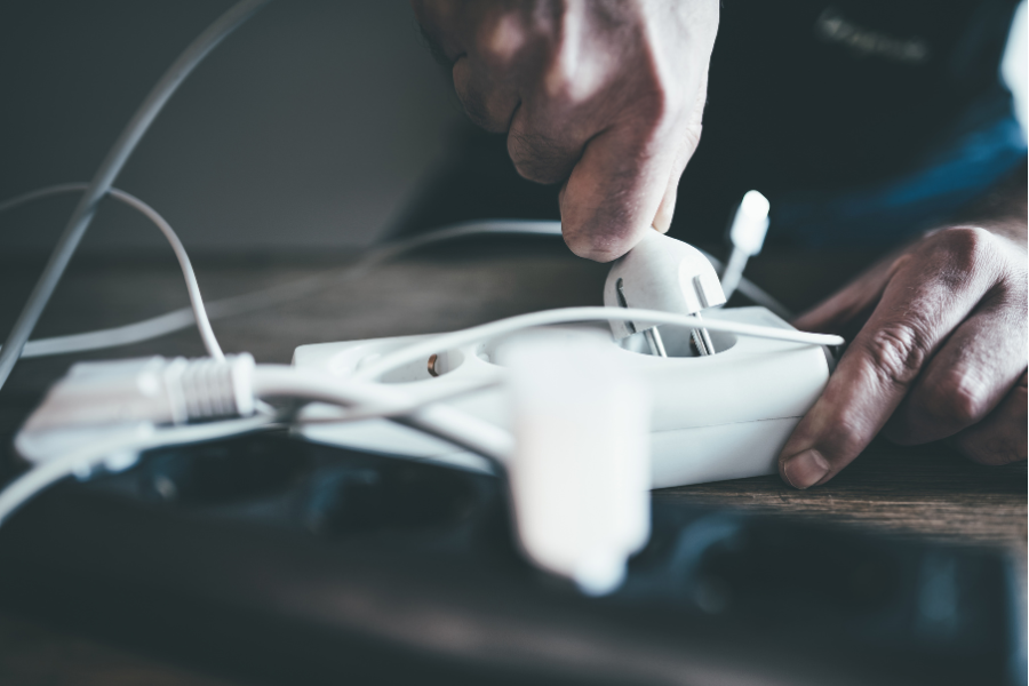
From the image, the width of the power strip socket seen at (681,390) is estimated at 0.062 m.
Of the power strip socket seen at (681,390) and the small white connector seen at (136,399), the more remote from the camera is the power strip socket.
